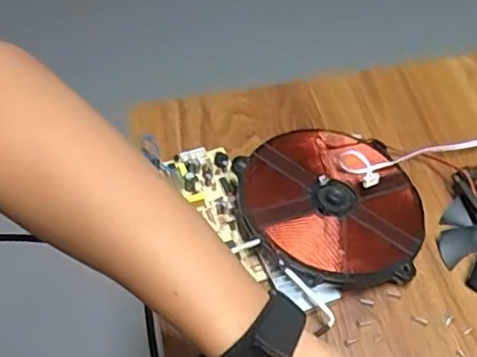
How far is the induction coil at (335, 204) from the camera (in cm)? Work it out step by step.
Opposite edges: (239, 210), (423, 210)
Real size ≈ 15.4 cm
Size in pixels = 423 - 239 = 184 px
Focal length ≈ 610 px
Depth = focal length * real size / size in pixels = 610 * 15.4 / 184 = 51.1 cm
